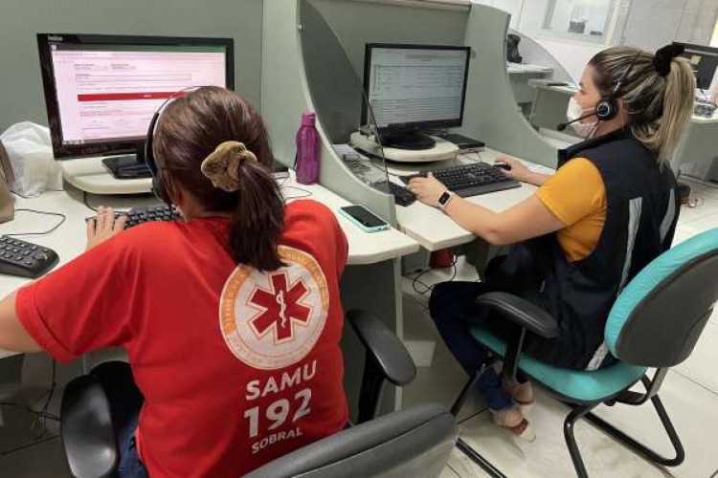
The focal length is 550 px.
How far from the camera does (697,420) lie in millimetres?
2033

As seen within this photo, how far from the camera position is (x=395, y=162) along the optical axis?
2.08m

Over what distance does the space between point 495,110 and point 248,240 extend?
1.82 meters

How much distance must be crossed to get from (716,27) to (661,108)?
14.6ft

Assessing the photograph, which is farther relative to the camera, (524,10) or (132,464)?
(524,10)

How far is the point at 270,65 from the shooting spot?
1.87 meters

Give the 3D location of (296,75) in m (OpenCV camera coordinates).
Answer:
(-0.20, -0.52, 1.75)

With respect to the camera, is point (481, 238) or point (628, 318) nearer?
point (628, 318)

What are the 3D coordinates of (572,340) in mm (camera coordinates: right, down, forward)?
(550, 263, 1431)

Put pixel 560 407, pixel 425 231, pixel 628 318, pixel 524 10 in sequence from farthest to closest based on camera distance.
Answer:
pixel 524 10, pixel 560 407, pixel 425 231, pixel 628 318

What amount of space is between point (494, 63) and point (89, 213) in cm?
166

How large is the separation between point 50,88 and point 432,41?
1.45m

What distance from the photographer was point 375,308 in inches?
63.8

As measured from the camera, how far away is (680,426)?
6.52ft

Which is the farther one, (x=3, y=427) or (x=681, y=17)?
(x=681, y=17)

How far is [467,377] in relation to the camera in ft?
7.04

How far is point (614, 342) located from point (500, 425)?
0.73m

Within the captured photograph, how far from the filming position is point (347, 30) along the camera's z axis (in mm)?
2029

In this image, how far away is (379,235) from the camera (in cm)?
147

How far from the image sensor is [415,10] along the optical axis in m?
2.16

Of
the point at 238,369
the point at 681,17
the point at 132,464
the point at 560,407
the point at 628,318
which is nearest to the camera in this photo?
the point at 238,369

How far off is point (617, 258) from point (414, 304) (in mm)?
1338

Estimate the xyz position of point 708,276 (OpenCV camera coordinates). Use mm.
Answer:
(760, 82, 1204)
